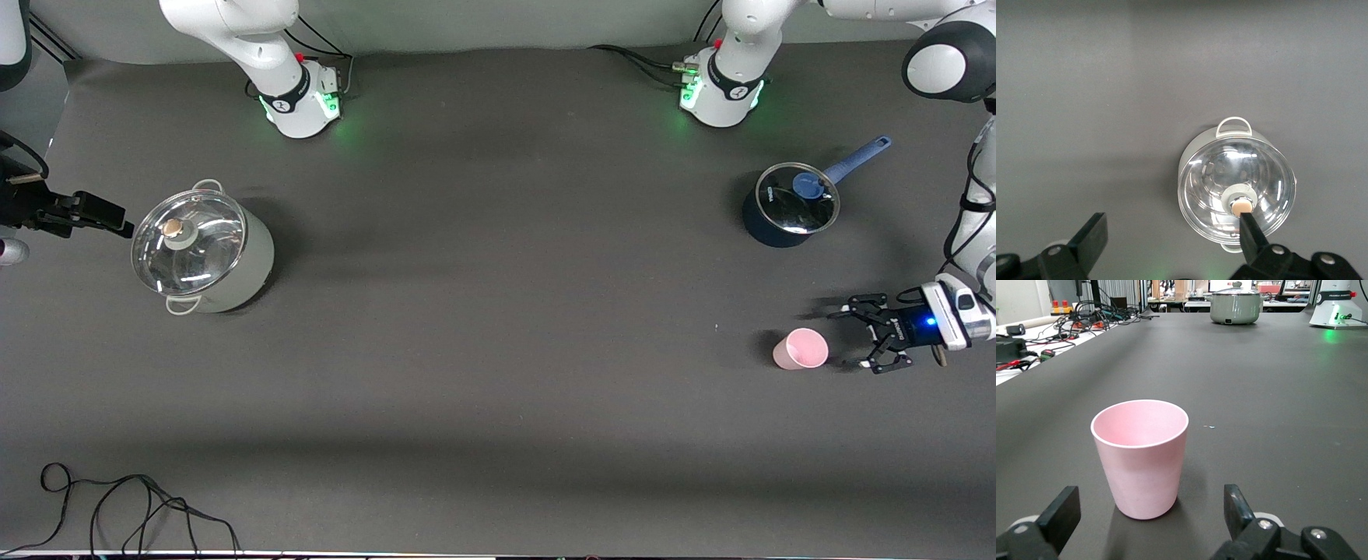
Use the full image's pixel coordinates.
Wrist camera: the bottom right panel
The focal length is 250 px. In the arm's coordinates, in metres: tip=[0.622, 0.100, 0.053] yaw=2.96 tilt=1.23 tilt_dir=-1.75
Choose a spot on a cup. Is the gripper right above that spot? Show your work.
Cup: pixel (1141, 456)
Spot straight below the gripper: (1157, 550)
Error right in the picture ≈ -0.007 m
Error up in the picture ≈ 0.014 m
Picture right, in the arm's axes = (cos(yaw), sin(yaw)) = (cos(2.96), sin(2.96)) = (-0.984, 0.181)
Picture up, in the arm's axes = (-sin(yaw), cos(yaw)) = (-0.181, -0.984)
Move = error right * picture right + error up * picture up = -0.007 * (-0.984, 0.181) + 0.014 * (-0.181, -0.984) = (0.004, -0.015) m
Goal = tip + move = (0.622, 0.100) + (0.004, -0.015) = (0.626, 0.085) m
Length of the move = sqrt(0.004^2 + (-0.015)^2) = 0.016 m
Lined up (within 0.02 m)? 0.016 < 0.02, so yes
